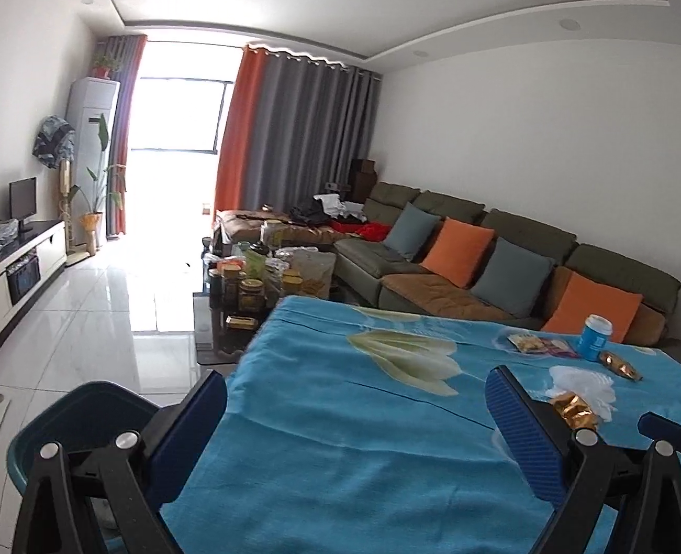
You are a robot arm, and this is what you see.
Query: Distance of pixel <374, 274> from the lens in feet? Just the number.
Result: 6.6
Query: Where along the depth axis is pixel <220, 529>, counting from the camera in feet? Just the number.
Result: 0.5
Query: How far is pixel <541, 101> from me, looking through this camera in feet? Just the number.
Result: 5.7
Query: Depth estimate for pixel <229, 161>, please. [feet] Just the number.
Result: 10.9
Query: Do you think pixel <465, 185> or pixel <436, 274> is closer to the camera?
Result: pixel <436, 274>
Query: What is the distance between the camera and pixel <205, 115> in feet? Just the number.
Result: 10.6
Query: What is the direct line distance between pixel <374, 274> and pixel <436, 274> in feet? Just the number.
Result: 1.4
